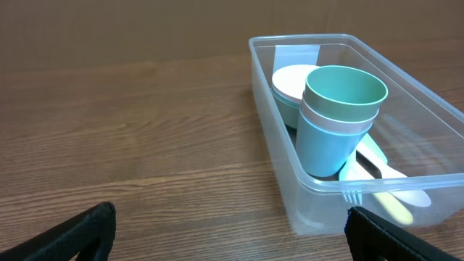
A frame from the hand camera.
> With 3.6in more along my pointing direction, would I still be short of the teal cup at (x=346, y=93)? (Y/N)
Y
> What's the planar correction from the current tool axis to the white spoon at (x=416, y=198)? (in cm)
The in-plane displacement from the gripper axis to the white spoon at (x=416, y=198) amounts to 15.0cm to the right and 6.0cm down.
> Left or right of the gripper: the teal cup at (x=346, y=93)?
I'd say right.
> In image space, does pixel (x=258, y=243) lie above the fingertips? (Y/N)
N.
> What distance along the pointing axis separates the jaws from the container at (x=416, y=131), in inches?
About 7.4in, forward only.
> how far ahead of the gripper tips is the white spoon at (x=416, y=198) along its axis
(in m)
About 0.076m, forward only.
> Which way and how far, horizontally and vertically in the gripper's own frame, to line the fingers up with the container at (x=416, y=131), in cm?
Aligning the claw with the container at (x=416, y=131) in the end effector's frame takes 22.8cm to the right and 5.5cm down.
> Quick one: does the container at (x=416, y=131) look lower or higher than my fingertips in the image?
The container at (x=416, y=131) is higher in the image.
